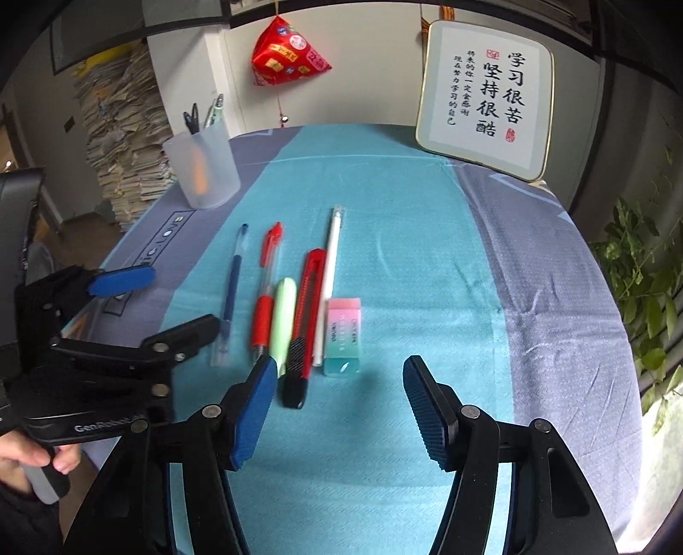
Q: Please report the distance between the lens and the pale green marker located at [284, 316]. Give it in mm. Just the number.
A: 157
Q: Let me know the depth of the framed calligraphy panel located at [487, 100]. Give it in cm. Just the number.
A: 24.6
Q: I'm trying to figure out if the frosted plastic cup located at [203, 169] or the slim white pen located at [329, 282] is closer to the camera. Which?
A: slim white pen
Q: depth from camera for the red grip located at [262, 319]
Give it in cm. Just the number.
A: 15.9
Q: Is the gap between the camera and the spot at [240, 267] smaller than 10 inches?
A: Yes
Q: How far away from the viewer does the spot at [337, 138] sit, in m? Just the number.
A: 0.378
